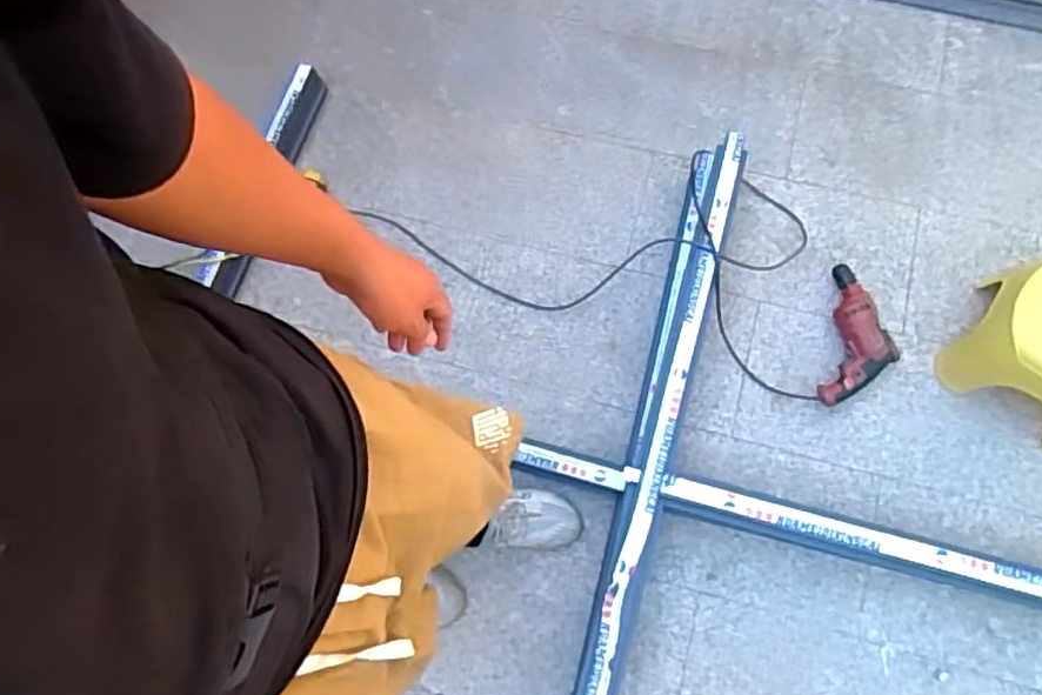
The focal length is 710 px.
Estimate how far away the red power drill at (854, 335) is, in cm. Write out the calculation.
Opposite edges: (845, 263), (826, 407)
Real size: about 29.3 cm
Apparent size = sqrt((845 - 826)^2 + (407 - 263)^2) = 145 px
Depth = focal length * real size / apparent size = 710 * 29.3 / 145 = 143.5 cm
